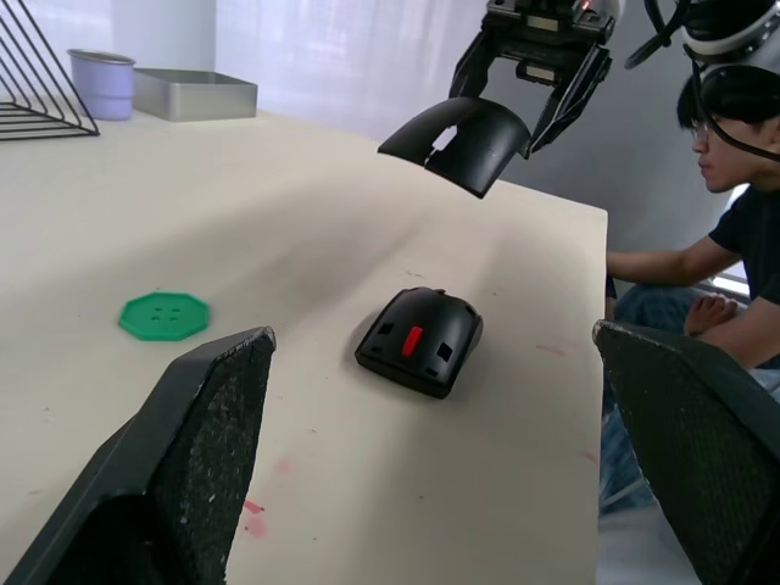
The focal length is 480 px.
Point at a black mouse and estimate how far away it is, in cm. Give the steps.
Position in the image: (421, 340)
Opposite edges: (380, 315), (464, 361)
Size in pixels = √((464 − 380)² + (361 − 315)²) = 96 px
Real size ≈ 5.6 cm
Distance = focal length × real size / size in pixels = 480 × 5.6 / 96 = 28.0 cm
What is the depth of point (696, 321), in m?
1.02
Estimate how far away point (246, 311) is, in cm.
29.7
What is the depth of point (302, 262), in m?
0.38
